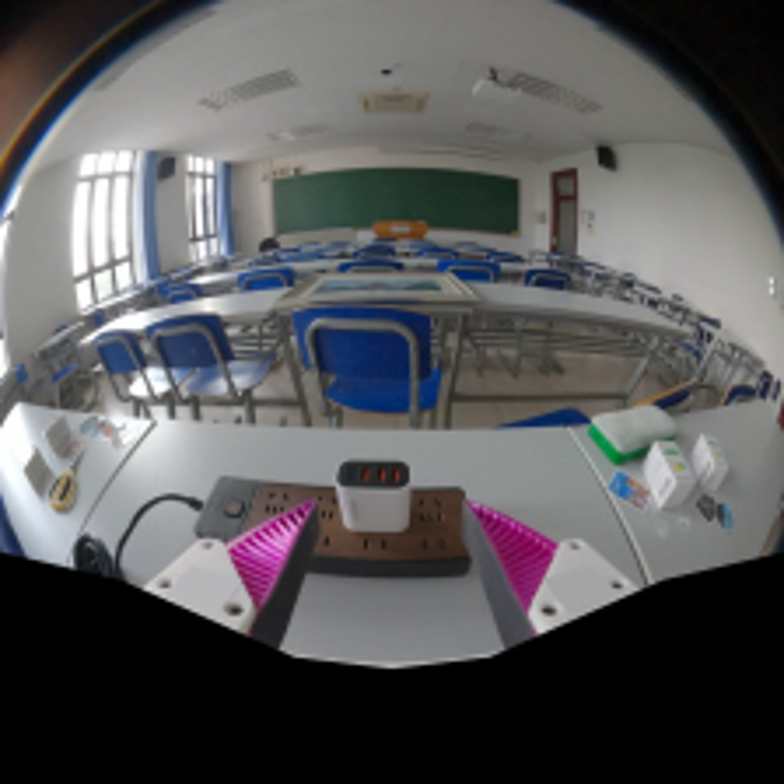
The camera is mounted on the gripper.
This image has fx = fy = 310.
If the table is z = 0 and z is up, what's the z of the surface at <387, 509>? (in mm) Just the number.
60
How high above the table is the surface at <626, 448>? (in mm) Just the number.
25
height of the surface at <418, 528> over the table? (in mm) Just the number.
32
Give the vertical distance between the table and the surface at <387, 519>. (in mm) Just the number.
49
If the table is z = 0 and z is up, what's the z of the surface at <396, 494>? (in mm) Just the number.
77
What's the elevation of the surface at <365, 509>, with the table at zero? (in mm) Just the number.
60
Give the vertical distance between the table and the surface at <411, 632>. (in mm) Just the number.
0
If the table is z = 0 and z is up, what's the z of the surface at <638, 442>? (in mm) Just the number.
29
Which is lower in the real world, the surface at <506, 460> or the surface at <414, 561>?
surface at <506, 460>
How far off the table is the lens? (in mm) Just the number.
229
